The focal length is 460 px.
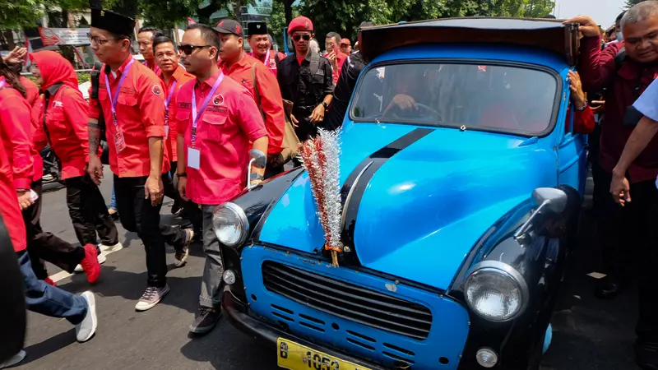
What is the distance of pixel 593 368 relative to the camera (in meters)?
2.88

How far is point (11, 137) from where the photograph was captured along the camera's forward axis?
321 cm

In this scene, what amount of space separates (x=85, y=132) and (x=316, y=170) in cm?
299

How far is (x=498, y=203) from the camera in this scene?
2486mm

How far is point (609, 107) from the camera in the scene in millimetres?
3664

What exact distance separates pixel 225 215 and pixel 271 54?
203 inches

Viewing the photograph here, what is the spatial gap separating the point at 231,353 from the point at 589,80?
11.0ft

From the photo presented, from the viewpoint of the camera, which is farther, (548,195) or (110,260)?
(110,260)

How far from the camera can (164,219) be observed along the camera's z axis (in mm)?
6043

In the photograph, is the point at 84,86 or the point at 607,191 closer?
the point at 607,191

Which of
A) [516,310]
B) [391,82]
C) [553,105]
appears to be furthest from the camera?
[391,82]

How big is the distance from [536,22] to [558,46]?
0.43 metres

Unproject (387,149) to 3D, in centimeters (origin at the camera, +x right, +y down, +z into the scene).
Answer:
(37, -23, 290)

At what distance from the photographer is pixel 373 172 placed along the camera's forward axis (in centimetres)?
258

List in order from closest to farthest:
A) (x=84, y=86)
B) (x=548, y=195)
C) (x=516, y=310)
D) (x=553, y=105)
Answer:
1. (x=516, y=310)
2. (x=548, y=195)
3. (x=553, y=105)
4. (x=84, y=86)

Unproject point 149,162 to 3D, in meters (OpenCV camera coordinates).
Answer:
(-1.47, -0.19, 3.74)

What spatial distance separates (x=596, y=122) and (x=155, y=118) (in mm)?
4745

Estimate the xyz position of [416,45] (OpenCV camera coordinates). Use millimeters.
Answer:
(696, -1108, 3633)

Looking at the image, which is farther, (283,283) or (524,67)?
(524,67)

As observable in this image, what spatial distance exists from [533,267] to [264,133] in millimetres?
2026

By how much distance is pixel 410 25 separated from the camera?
3.51 m

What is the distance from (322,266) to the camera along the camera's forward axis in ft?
7.67

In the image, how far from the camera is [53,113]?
4.17 meters
